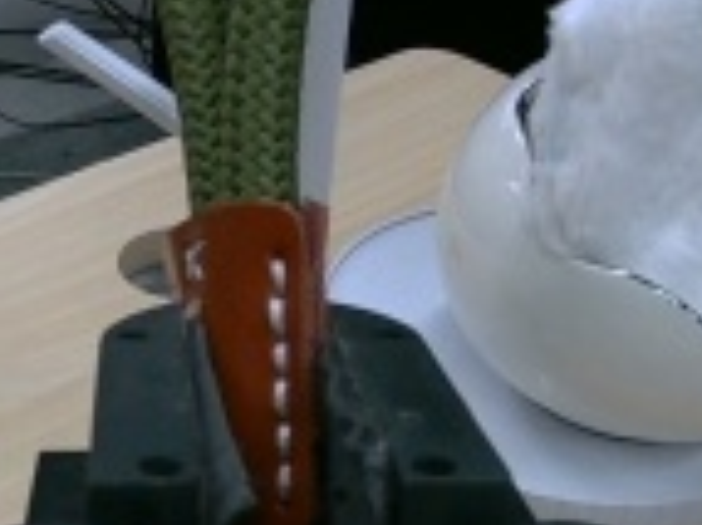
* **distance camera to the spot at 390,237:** 44.4 centimetres
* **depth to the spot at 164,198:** 48.0 centimetres
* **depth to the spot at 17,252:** 43.1 centimetres
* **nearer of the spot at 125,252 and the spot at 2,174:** the spot at 125,252
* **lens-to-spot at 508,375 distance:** 35.0 centimetres
